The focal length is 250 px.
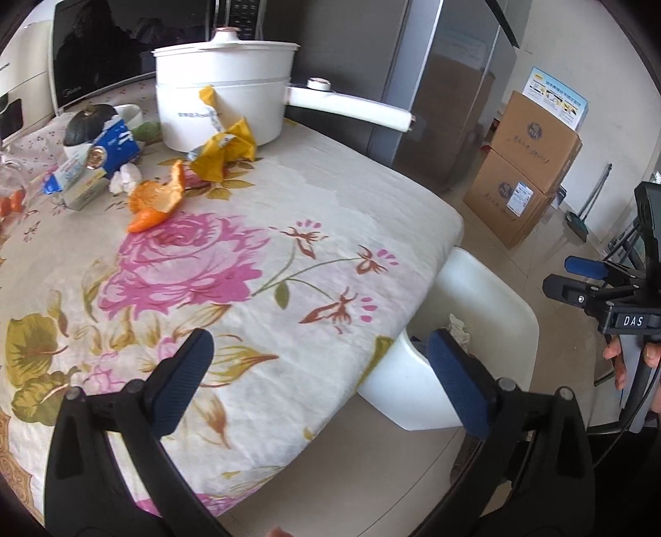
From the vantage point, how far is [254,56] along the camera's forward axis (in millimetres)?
236

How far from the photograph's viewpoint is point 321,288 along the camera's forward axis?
0.709ft

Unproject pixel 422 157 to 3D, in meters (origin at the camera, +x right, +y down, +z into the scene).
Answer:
(0.268, -0.267, 0.588)

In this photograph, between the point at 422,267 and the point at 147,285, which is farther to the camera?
the point at 422,267

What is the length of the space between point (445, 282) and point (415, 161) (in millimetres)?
340

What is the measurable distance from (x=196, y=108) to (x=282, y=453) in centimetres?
37.7

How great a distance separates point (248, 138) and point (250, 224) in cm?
13.7

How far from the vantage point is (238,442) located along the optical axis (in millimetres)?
125

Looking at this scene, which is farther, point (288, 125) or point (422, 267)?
point (288, 125)

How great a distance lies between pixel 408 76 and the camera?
14.78 inches

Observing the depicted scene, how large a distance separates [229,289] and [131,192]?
176mm

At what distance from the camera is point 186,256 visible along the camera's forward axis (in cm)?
21.4

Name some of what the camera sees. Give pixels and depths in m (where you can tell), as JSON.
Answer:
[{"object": "blue carton", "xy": [114, 143]}, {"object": "white pot", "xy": [223, 95], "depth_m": 0.258}, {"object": "yellow wrapper", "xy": [223, 151], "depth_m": 0.295}, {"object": "floral tablecloth", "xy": [231, 264], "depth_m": 0.217}]

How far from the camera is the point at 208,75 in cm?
23.1

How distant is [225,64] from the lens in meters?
0.226

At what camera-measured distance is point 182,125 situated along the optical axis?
280mm

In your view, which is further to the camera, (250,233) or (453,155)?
(453,155)

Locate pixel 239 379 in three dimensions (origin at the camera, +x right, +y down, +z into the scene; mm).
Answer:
(-55, 82, 154)
